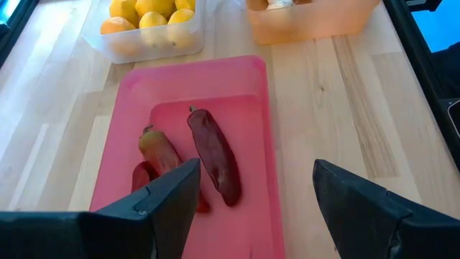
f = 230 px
In which direction, right or left, would the yellow lemon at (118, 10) travel across the frame if it were brought toward the middle?
Right
If tape were laid horizontally from the left edge of the picture, which would it reach using less tape, the yellow lemon or the dark red chili pepper at (213, 147)?
The yellow lemon
A robot ignoring depth compares the image sizes of the dark red chili pepper at (213, 147) and the yellow lemon. Would it underestimate or overestimate the true size of the yellow lemon relative to the dark red chili pepper at (213, 147)?
Underestimate
Would the lens need a shorter focus distance for the dark red chili pepper at (213, 147) than for the yellow lemon?
Yes
